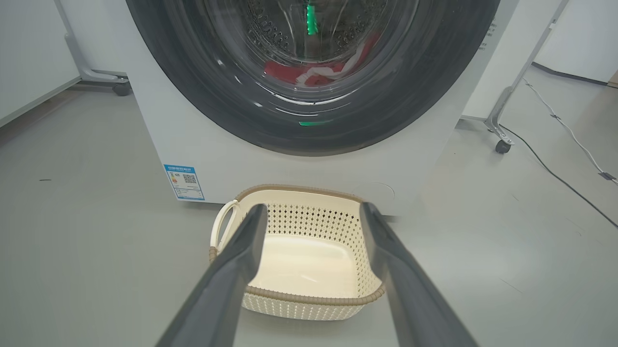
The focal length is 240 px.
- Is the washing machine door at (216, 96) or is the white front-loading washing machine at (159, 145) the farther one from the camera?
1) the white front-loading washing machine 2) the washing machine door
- 1
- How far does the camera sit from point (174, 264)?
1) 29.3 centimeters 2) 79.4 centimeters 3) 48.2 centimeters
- 3
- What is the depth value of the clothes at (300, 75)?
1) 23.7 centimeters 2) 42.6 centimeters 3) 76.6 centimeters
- 2
